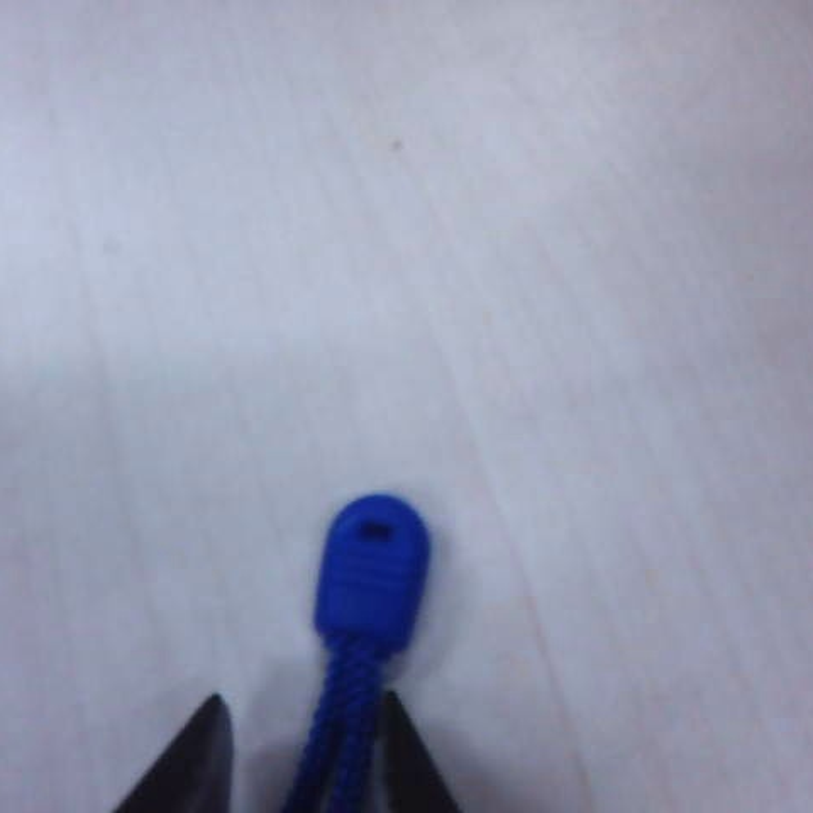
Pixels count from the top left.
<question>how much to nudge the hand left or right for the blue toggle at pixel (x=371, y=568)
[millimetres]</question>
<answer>7 millimeters to the right</answer>
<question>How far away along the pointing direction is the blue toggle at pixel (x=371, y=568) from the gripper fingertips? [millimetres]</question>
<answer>roughly 15 millimeters</answer>
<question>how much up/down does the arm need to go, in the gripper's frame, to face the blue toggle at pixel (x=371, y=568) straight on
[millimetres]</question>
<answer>8 millimeters up</answer>
